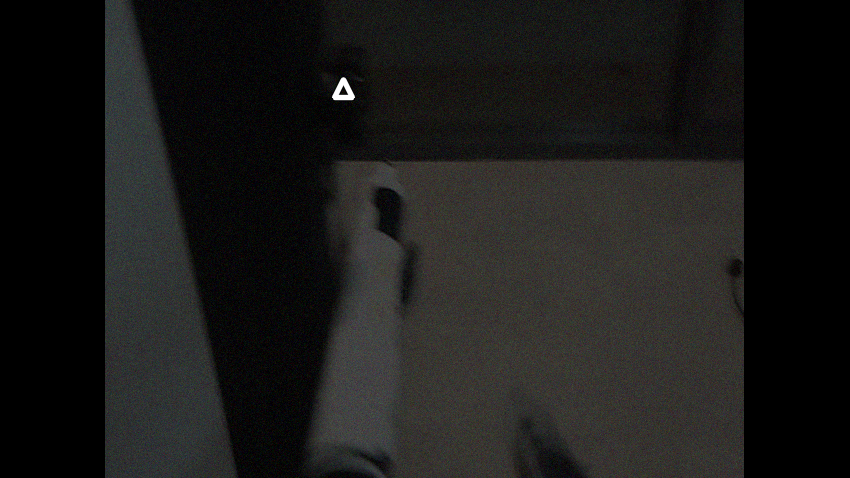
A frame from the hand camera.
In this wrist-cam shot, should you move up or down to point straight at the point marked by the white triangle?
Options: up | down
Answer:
up
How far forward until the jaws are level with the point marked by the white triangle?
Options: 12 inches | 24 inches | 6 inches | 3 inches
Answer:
3 inches
